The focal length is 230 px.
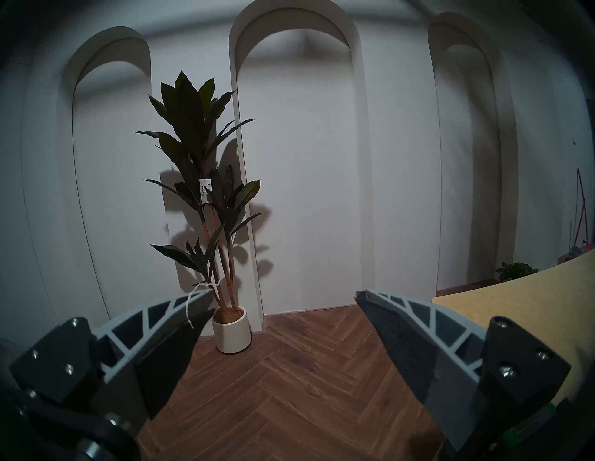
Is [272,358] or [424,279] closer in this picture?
[272,358]

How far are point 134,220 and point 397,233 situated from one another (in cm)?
182.6

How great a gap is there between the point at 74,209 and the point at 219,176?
1.210m

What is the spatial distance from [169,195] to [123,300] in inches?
39.75

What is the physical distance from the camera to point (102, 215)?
4.845 ft

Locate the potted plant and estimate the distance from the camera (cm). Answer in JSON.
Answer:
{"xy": [199, 193], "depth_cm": 114.9}

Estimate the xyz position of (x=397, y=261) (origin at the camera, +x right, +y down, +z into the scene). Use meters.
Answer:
(0.718, 0.219, 1.505)

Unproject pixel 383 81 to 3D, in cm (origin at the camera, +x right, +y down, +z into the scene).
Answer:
(55.7, -90.4, 127.5)

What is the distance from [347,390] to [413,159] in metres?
1.374

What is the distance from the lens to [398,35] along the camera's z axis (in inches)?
48.01

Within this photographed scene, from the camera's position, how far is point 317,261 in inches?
65.60

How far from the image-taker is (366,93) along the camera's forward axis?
4.226 ft

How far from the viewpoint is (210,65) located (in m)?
1.189

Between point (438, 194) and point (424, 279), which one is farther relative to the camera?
point (424, 279)

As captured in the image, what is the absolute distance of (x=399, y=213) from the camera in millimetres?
1440

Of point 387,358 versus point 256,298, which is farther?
point 256,298

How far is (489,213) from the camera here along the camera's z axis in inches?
66.33

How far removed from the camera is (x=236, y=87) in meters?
1.350
